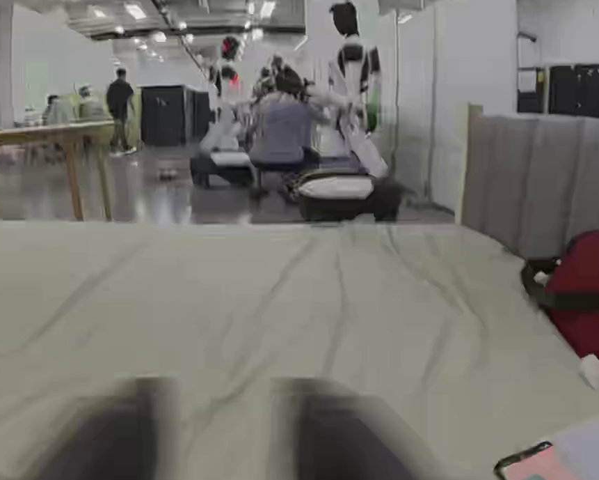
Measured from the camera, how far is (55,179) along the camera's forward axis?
4470mm

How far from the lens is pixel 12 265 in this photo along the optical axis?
72.5 cm

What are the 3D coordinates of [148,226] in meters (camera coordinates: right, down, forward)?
(-0.429, -0.036, 1.068)

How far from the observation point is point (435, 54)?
3.093 metres

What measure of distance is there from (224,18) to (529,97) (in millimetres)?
6148

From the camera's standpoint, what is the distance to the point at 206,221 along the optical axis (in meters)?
2.843

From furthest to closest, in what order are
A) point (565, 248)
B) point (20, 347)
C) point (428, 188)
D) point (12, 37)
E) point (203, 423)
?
1. point (12, 37)
2. point (428, 188)
3. point (565, 248)
4. point (20, 347)
5. point (203, 423)

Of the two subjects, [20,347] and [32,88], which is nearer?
[20,347]

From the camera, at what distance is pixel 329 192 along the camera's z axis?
2558 millimetres

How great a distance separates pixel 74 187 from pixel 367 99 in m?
1.920

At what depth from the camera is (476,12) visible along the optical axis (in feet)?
8.126

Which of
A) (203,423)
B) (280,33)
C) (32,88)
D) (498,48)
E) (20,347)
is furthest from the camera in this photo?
(280,33)

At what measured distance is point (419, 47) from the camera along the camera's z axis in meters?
3.338

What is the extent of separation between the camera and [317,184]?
2.646m

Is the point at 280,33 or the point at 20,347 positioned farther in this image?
the point at 280,33

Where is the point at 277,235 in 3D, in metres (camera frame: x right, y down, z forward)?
(-0.059, -0.011, 1.054)

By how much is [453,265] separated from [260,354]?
1.763 feet

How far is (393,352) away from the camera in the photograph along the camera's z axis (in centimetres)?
54.5

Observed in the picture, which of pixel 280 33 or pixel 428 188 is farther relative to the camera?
pixel 280 33

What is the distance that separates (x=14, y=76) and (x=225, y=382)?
746.4cm

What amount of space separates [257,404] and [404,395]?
0.586ft

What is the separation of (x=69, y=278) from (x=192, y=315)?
0.301 meters

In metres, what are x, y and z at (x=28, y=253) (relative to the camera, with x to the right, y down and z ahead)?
(-0.650, 0.040, 0.802)
